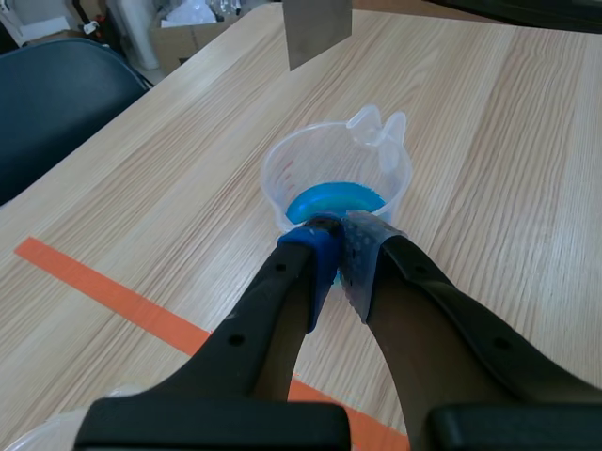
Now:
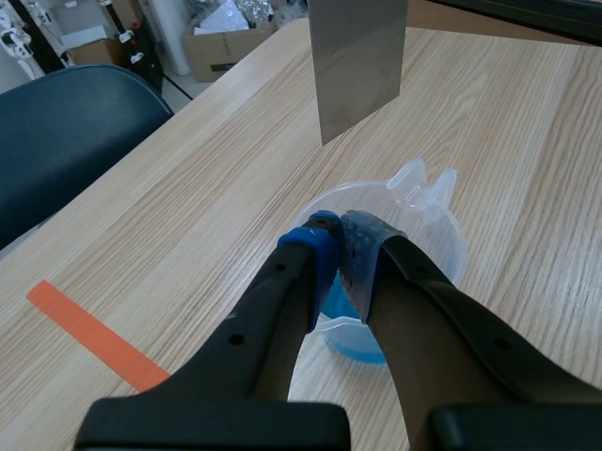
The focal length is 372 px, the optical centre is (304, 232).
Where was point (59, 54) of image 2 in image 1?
[20, 44]
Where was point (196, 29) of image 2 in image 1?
[163, 22]
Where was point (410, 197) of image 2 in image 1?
[366, 137]
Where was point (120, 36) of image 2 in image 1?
[85, 26]
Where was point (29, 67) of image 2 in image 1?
out of view
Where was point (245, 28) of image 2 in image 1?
[213, 21]
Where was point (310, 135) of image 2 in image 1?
[280, 104]
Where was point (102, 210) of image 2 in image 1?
[85, 174]
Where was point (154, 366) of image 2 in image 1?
[144, 300]
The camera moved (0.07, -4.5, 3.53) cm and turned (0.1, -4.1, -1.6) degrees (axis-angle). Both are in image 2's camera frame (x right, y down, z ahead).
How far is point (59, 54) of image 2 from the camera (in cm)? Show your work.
Match in image 1: (20, 44)
Lens distortion: small
Without the rotation = (20, 44) rotated by (-0.1, 4.1, 1.6) degrees = (65, 47)
Shift in y = 47 − 54 = -7 px, too small to triangulate
Depth by eye ≈ 153.1 cm
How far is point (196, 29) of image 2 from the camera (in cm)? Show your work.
Match in image 1: (163, 22)
Lens distortion: small
Without the rotation = (163, 22) rotated by (-0.1, 4.1, 1.6) degrees = (199, 24)
Shift in y = 24 − 29 = -5 px, too small to triangulate
Depth by eye ≈ 187.8 cm
